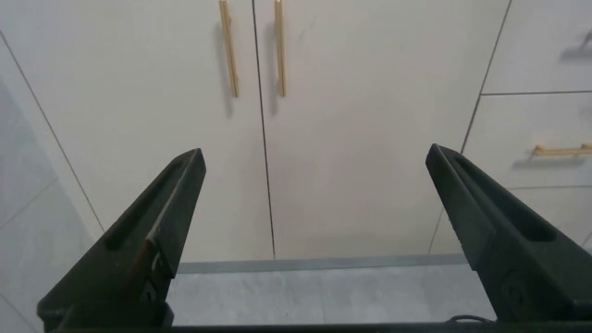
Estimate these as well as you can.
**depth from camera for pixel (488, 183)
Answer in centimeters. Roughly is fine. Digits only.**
10

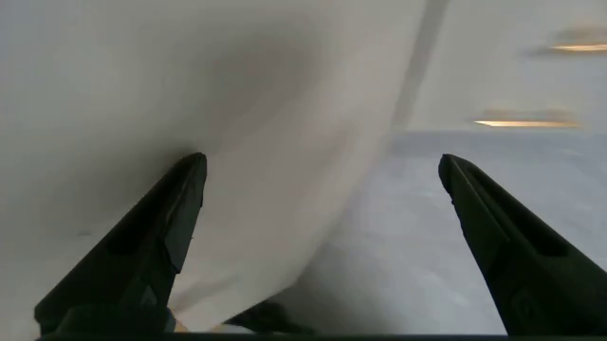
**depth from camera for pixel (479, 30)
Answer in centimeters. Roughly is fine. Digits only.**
33

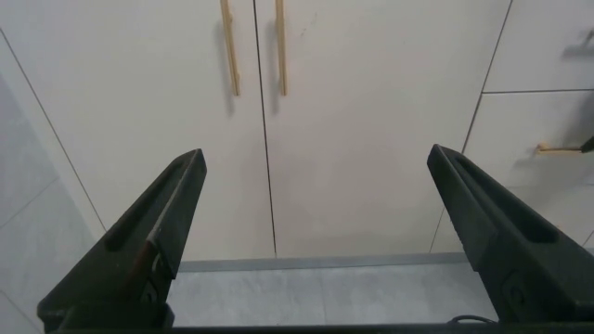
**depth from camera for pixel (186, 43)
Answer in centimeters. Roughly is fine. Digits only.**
48

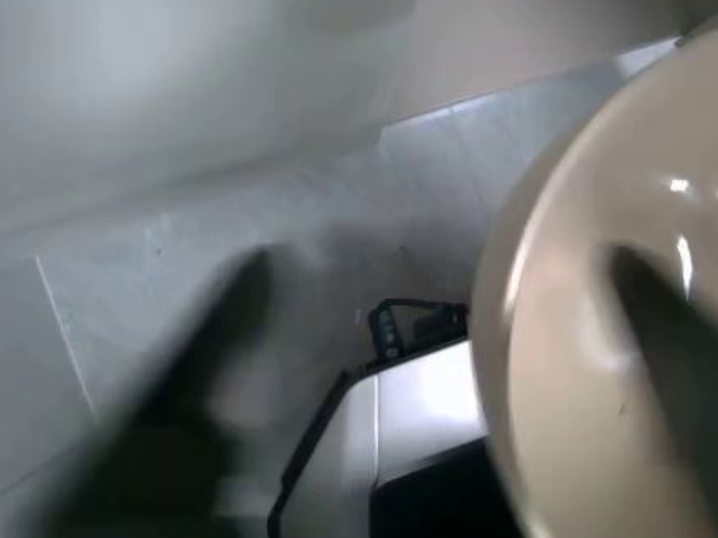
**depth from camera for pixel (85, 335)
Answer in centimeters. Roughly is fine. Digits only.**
67

